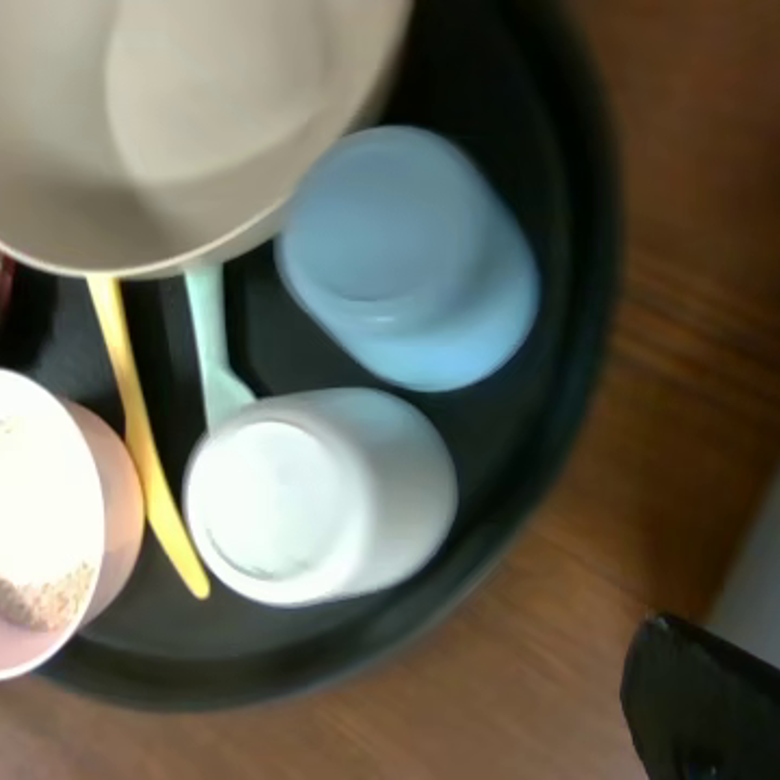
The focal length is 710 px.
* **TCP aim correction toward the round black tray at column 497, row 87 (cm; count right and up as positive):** [7.2, 6.5]
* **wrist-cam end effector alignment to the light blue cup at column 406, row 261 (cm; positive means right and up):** [2.7, 2.5]
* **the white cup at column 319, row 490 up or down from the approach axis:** down
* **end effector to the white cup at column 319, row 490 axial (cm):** 8.8
